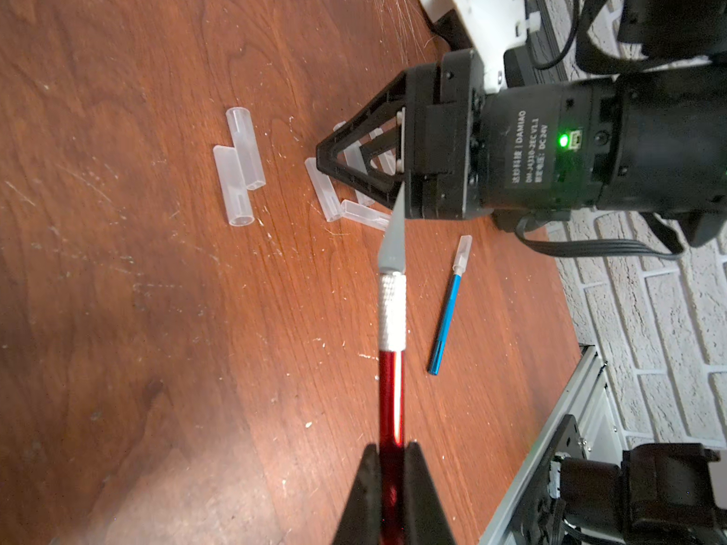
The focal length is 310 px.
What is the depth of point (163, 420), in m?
0.135
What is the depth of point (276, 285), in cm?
18.2
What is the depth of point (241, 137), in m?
0.174
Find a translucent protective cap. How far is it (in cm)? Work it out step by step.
Pixel: (235, 196)
Edge pixels: (223, 146), (242, 225)
Size in the image = sqrt((242 - 223)**2 + (225 - 146)**2) = 81 px
Actual size ~ 4.2 cm
Depth = focal length * actual size / size in the image = 310 * 4.2 / 81 = 16.1 cm
